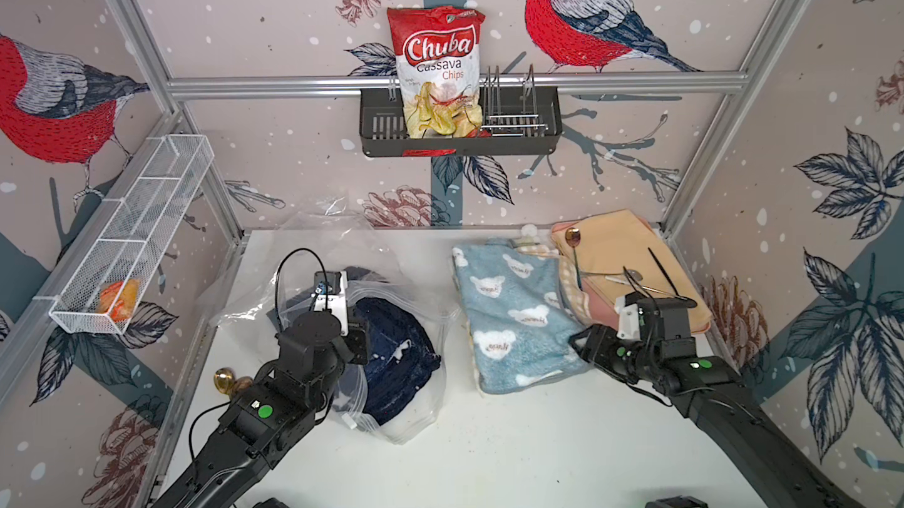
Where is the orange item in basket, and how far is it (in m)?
(120, 298), 0.675 m
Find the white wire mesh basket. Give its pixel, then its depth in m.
(104, 284), 0.725 m
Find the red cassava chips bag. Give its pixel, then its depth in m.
(436, 47), 0.831 m
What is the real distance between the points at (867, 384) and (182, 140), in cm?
136.8
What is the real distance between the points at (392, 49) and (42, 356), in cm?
76.1
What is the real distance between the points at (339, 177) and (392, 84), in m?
0.33
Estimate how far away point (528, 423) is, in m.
0.89
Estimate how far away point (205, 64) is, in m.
0.92
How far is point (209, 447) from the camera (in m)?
0.48
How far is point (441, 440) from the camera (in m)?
0.87
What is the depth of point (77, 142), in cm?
74.6
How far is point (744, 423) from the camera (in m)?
0.51
